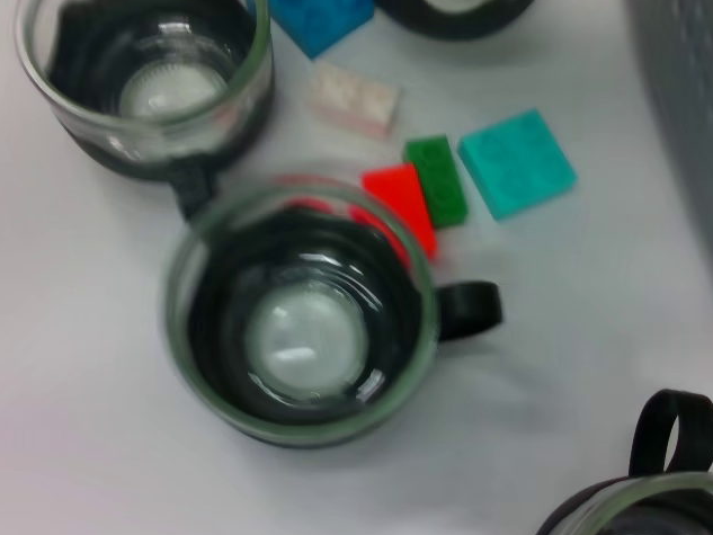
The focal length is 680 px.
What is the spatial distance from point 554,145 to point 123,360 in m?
0.169

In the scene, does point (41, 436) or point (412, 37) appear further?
point (412, 37)

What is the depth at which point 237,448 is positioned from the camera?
0.719ft

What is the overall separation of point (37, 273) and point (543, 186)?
17.9 centimetres

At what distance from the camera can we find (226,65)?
0.825ft

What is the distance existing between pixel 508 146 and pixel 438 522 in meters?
0.132

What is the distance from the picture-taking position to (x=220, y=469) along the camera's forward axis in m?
0.217

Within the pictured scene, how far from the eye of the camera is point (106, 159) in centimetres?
22.8

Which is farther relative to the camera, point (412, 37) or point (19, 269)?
point (412, 37)

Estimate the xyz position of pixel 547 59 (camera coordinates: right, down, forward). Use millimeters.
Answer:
(75, -82, 269)

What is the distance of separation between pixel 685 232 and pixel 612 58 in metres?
0.076

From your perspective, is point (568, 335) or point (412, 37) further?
point (412, 37)

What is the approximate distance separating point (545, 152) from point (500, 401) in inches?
3.61

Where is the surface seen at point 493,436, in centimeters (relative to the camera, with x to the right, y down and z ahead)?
(4.5, 5.5, 22.3)

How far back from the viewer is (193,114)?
204 mm

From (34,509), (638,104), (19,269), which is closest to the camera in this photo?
(34,509)

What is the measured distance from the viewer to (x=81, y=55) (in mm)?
236

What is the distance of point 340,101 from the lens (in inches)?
10.04

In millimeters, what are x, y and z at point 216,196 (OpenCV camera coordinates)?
(-47, -24, 232)

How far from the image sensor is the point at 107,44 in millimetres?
244

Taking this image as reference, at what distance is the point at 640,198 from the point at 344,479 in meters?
0.147

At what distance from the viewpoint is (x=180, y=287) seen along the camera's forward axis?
194mm

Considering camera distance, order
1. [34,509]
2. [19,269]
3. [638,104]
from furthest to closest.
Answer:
[638,104] > [19,269] > [34,509]
